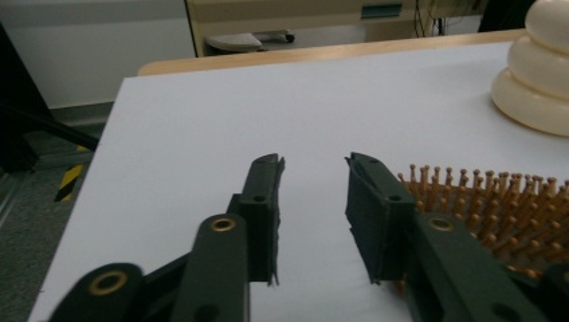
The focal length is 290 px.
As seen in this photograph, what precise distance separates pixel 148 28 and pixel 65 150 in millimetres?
637

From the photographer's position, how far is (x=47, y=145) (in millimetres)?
1276

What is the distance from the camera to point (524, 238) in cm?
12.5

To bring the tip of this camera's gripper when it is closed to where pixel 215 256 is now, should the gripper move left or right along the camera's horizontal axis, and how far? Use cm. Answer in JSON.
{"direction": "left", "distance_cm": 2.4}

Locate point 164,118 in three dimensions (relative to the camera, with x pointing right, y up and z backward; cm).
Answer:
(-11.4, 4.0, -27.3)

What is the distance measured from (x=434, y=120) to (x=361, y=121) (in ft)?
0.23

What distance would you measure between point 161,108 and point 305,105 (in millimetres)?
143

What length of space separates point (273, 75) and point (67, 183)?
1.14m

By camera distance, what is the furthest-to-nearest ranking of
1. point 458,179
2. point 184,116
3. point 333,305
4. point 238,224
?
point 184,116
point 458,179
point 333,305
point 238,224

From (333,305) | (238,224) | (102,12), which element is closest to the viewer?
(238,224)

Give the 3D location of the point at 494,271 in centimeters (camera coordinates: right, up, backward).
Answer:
(4.0, -2.1, -5.5)

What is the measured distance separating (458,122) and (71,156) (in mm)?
1427

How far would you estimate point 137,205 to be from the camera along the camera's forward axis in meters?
0.19

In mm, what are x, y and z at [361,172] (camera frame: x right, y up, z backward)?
(25, -4, -94)

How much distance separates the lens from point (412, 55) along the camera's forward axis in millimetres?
393

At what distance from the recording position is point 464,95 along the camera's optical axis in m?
0.31

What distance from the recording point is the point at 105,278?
0.06m

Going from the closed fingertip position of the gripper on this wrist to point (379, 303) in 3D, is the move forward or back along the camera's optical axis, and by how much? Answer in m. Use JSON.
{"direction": "forward", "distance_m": 0.033}

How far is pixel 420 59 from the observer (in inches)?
15.09

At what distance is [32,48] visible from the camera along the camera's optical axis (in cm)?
115.5

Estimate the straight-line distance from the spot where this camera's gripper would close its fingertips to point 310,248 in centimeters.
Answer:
7.2

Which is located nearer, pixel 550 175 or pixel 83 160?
pixel 550 175

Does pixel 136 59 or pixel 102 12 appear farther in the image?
pixel 136 59

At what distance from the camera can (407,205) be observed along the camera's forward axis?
7.4 centimetres

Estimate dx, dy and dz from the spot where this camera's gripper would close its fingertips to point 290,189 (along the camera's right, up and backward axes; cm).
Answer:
(-0.6, -1.3, -9.3)

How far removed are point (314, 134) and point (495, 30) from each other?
4.818 ft

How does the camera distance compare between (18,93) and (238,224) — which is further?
(18,93)
